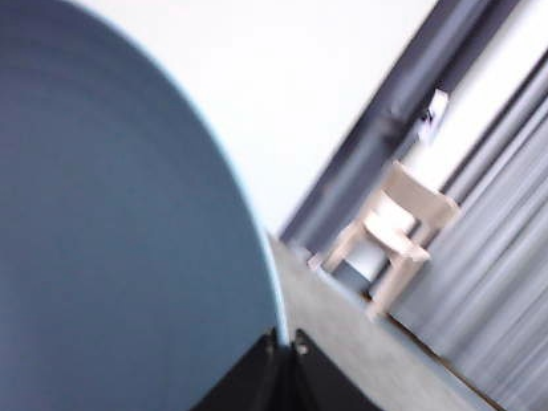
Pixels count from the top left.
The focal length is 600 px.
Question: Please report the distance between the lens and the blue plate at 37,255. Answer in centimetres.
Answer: 18.1cm

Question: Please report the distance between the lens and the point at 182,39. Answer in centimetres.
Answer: 89.6cm

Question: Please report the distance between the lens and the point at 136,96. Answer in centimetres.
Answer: 16.5cm

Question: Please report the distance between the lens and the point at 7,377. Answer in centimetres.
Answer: 18.0cm

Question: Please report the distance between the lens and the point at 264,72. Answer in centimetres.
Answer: 112.5cm

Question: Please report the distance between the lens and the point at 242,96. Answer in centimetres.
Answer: 111.3cm

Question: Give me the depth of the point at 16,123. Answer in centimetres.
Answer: 17.5cm

